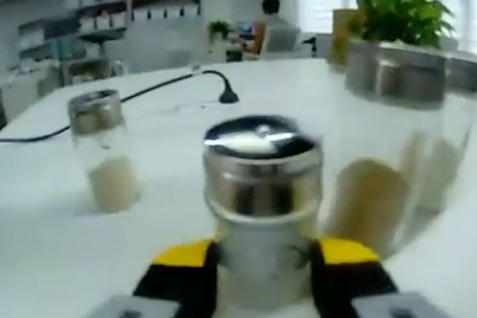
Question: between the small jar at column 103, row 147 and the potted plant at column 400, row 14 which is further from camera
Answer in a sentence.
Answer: Ranking the small jar at column 103, row 147 and the potted plant at column 400, row 14 by depth, the farther comes out as the potted plant.

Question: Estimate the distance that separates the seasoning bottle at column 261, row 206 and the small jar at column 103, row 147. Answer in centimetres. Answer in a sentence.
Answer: Going straight from the seasoning bottle at column 261, row 206 to the small jar at column 103, row 147 covers 13.5 cm.

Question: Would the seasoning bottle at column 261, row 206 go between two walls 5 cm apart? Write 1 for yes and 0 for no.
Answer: 1

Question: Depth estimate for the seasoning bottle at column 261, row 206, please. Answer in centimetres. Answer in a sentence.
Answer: The distance between the lens and the seasoning bottle at column 261, row 206 is 7.2 cm.

